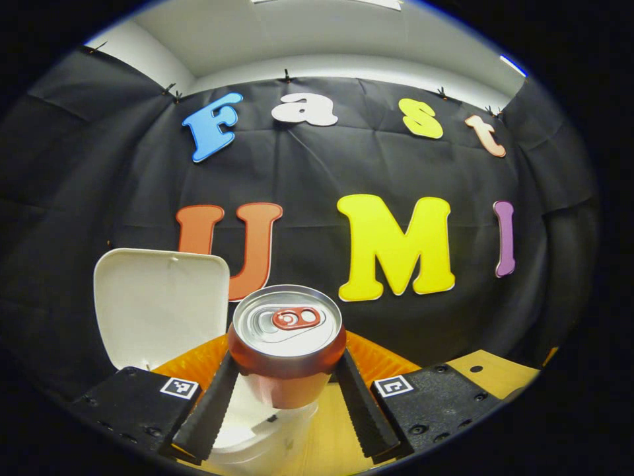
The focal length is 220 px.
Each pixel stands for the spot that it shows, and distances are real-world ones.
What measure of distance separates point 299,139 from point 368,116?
28.1cm

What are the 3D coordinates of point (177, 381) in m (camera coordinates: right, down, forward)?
(-0.059, 0.073, 0.057)

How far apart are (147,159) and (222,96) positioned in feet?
1.277

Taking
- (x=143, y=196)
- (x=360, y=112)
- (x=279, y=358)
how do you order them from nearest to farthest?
(x=279, y=358) → (x=143, y=196) → (x=360, y=112)

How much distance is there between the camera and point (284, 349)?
91 millimetres

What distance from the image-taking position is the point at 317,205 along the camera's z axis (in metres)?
0.525

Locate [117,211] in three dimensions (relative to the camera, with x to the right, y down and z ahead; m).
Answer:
(-0.604, -0.102, 0.425)

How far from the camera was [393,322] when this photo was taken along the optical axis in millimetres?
490

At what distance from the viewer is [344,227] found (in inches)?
20.51

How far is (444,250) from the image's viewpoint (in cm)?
53.1

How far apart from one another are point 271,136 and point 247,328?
2.017ft

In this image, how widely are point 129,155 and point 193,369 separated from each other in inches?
31.20

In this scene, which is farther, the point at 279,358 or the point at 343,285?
the point at 343,285

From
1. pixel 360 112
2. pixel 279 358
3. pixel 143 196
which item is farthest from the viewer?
pixel 360 112

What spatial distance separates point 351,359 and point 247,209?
1.553 ft

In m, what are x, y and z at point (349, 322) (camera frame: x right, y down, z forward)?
(0.084, 0.233, 0.479)

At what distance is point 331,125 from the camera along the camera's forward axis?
58.1cm

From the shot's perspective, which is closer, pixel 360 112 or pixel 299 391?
pixel 299 391

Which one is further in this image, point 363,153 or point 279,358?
point 363,153

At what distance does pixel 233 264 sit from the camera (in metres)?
0.473

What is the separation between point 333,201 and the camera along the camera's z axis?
1.743 feet

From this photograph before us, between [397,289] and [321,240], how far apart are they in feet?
0.801

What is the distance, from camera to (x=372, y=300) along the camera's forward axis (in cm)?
49.4
